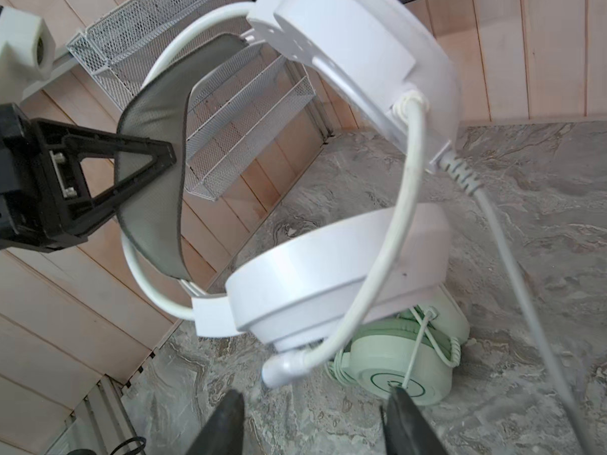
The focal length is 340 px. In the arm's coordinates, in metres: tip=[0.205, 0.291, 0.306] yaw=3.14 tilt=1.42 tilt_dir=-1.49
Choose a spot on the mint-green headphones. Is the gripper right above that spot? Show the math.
Mint-green headphones: pixel (402, 367)
Spot straight below the gripper: below the image
Gap right in the image ≈ -0.016 m
Gap up in the image ≈ 0.116 m
Image right, in the arm's axes = (cos(yaw), sin(yaw)) = (cos(3.14), sin(3.14)) = (-1.000, 0.002)
Image up, in the arm's axes = (-sin(yaw), cos(yaw)) = (-0.002, -1.000)
Move = gap right × image right + gap up × image up = -0.016 × (-1.000, 0.002) + 0.116 × (-0.002, -1.000) = (0.016, -0.116) m
Target = tip + move = (0.205, 0.291) + (0.016, -0.116) = (0.221, 0.175) m
Length of the move = √(0.016² + (-0.116)²) = 0.117 m
Lined up (within 0.02 m)? 0.117 ≥ 0.02, so no
